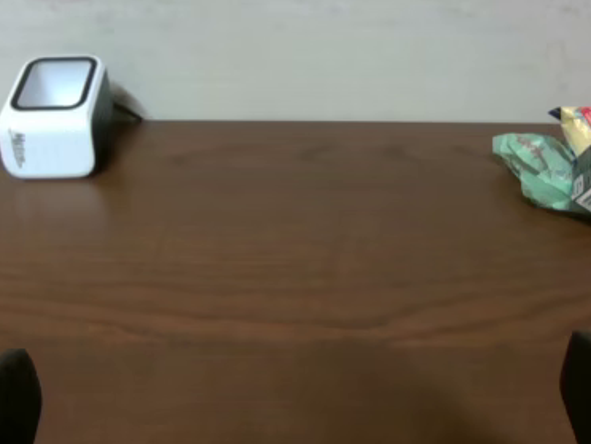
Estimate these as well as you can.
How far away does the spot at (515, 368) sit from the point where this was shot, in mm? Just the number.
311

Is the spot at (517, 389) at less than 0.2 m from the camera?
no

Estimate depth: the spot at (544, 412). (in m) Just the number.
0.286

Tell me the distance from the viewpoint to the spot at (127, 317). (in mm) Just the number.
346

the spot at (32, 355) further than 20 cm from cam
yes

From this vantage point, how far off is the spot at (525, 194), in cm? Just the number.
45.5

